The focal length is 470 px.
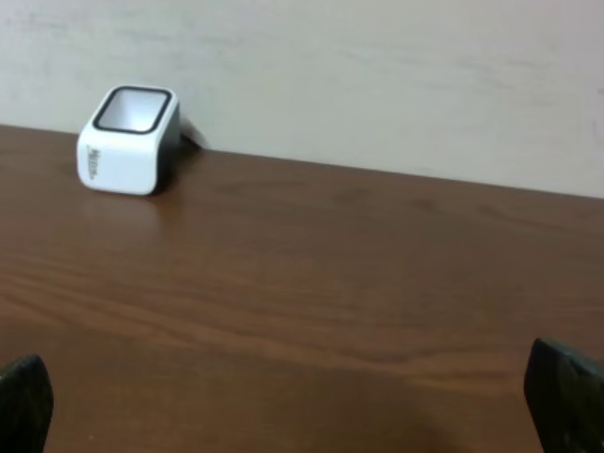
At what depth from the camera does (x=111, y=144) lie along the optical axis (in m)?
0.470

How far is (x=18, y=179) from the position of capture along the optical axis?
1.648 ft

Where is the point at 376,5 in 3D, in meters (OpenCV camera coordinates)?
(0.082, -0.245, 0.519)

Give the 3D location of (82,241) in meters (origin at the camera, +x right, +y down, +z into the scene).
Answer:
(-0.199, 0.014, 0.416)

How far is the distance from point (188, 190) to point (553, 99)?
0.433m

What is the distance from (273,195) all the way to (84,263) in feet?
0.709

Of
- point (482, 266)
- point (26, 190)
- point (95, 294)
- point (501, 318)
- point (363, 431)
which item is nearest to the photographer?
point (363, 431)

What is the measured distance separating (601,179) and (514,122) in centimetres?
13.6

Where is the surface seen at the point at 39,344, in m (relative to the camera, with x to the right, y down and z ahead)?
(-0.178, 0.080, 0.311)

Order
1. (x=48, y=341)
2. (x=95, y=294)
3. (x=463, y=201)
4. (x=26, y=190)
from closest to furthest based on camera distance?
(x=48, y=341) → (x=95, y=294) → (x=26, y=190) → (x=463, y=201)

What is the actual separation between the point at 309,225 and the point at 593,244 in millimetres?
298

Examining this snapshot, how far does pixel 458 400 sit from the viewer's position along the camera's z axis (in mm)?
313

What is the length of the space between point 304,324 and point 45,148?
0.427 m

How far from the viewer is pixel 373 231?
19.00 inches

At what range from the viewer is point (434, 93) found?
1.845ft

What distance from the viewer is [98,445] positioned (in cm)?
25.8

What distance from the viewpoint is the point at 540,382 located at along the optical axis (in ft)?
0.308

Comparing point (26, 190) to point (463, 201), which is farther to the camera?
point (463, 201)

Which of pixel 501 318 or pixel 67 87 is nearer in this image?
pixel 501 318

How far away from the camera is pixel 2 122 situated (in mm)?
638

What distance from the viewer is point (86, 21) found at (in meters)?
0.556

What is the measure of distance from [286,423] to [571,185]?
19.72 inches

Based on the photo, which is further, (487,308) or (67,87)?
(67,87)
